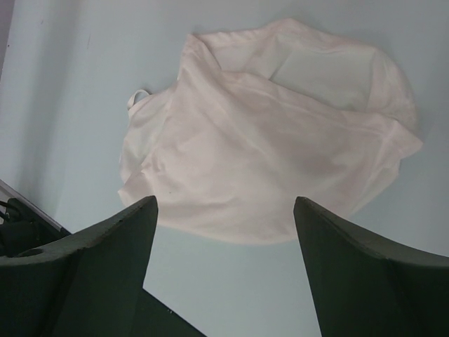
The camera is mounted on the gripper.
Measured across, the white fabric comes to 24.1 cm.
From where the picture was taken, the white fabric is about 29.8 cm away.
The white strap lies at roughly 39.5 cm from the camera.
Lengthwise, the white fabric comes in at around 35.8 cm.
